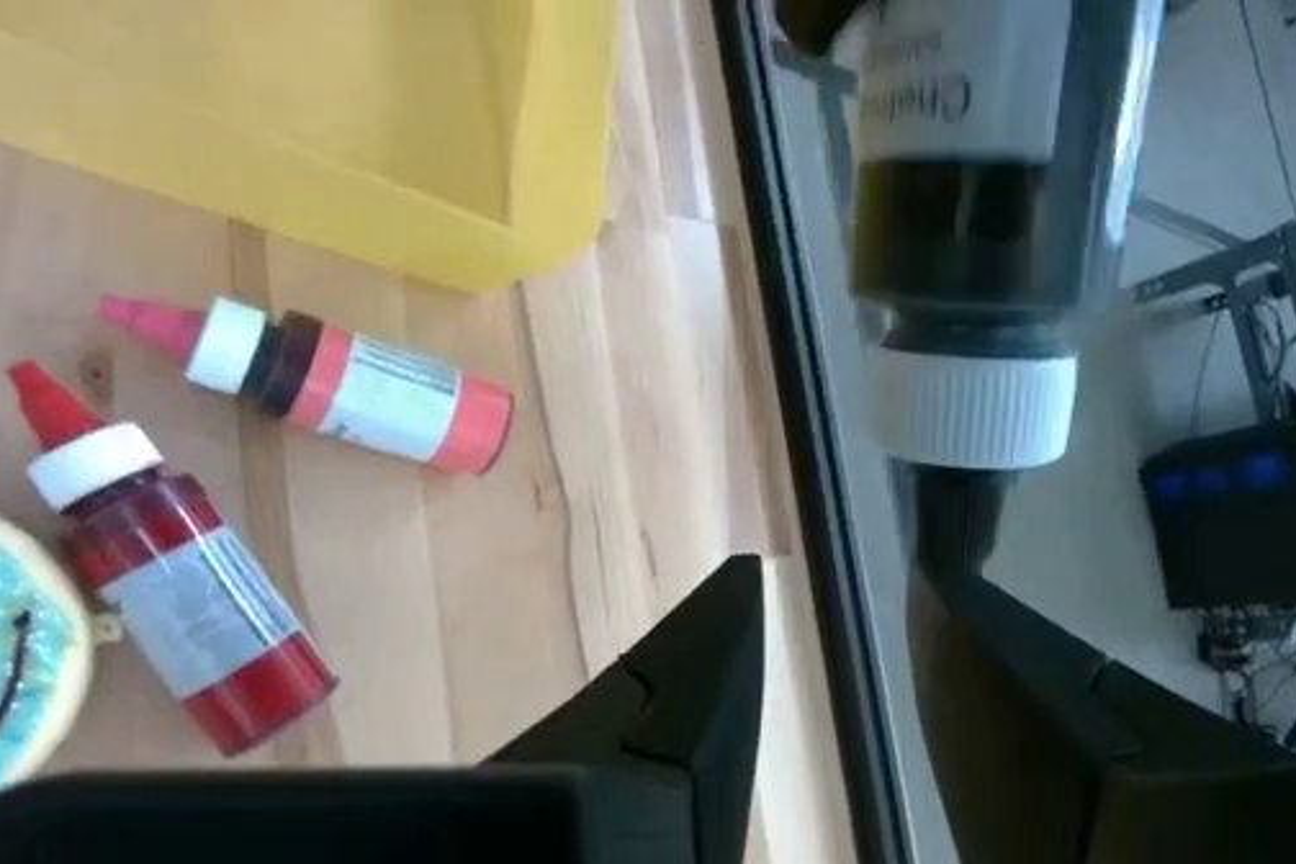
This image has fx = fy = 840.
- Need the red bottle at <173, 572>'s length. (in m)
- That's around 0.12 meters.
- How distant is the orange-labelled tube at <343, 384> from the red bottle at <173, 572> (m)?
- About 0.07 meters.
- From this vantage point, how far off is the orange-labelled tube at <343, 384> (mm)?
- It's roughly 263 millimeters from the lens.
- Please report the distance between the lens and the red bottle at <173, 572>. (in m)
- It's 0.22 meters away.
